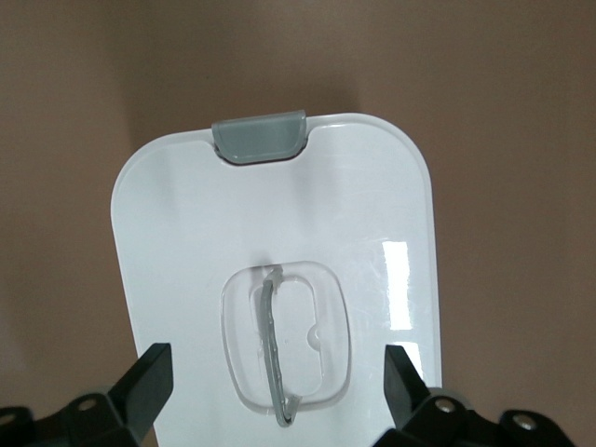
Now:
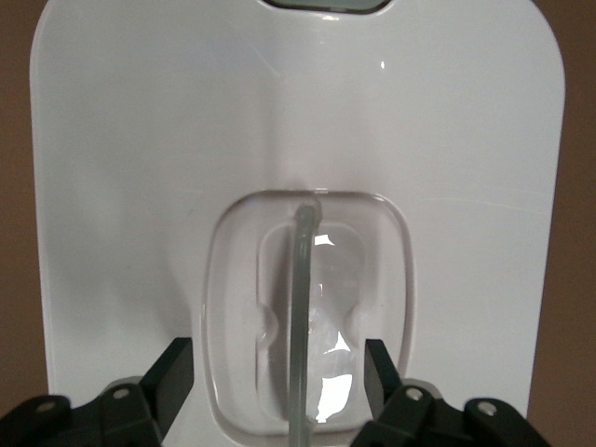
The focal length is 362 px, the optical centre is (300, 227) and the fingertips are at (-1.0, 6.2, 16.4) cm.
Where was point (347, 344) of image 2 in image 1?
[312, 349]
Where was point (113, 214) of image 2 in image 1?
[166, 292]
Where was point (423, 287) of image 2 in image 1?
[355, 309]
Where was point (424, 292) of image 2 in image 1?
[356, 312]
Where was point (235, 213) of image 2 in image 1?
[233, 281]
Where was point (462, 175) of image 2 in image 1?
[366, 240]
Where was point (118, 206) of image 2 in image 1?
[168, 287]
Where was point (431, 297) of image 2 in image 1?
[361, 314]
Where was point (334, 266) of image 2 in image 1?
[298, 304]
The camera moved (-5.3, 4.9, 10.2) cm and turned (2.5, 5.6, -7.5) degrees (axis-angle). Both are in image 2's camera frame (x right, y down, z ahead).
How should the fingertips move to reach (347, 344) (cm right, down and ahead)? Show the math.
Same point in image 1: (312, 349)
Lens distortion: small
Without the rotation = (312, 349) rotated by (-2.5, -5.6, 7.5) degrees = (259, 366)
Parallax in x = 259 - 347 = -88 px
Pixels from centre = 259 - 300 = -41 px
Depth = (focal length * move right - pixels from centre * move ahead) / parallax = (362 * (-5.3) - (-41) * 10.2) / (-88) = (-1918.6 - (-418.2)) / (-88) = -1500.4 / (-88) = 17.1 cm
Right of the camera = (x - centre x) * depth / focal length = (347 - 300) * 17.1 / 362 = 2.2 cm
Down from the camera = (y - centre y) * depth / focal length = (344 - 227) * 17.1 / 362 = 5.5 cm
Offset = (right, down, depth) - fingertips = (2.2, 5.5, 17.1) - (-1.0, 6.2, 16.4) = (3.2, -0.7, 0.7) cm
Between the fingers? maybe
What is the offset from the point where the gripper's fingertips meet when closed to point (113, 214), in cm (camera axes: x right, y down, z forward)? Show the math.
Same point in image 1: (166, 292)
Lens distortion: small
Without the rotation = (166, 292) rotated by (-2.5, -5.6, 7.5) degrees = (114, 290)
Parallax in y = 290 - 214 = 76 px
Pixels from centre = 290 - 227 = 63 px
Depth = (focal length * move down - pixels from centre * move ahead) / parallax = (362 * 4.9 - 63 * 10.2) / 76 = (1773.8 - 642.6) / 76 = 1131.2 / 76 = 14.9 cm
Right of the camera = (x - centre x) * depth / focal length = (113 - 300) * 14.9 / 362 = -7.7 cm
Down from the camera = (y - centre y) * depth / focal length = (214 - 227) * 14.9 / 362 = -0.5 cm
Offset = (right, down, depth) - fingertips = (-7.7, -0.5, 14.9) - (-1.0, 6.2, 16.4) = (-6.7, -6.7, -1.5) cm
Between the fingers? no
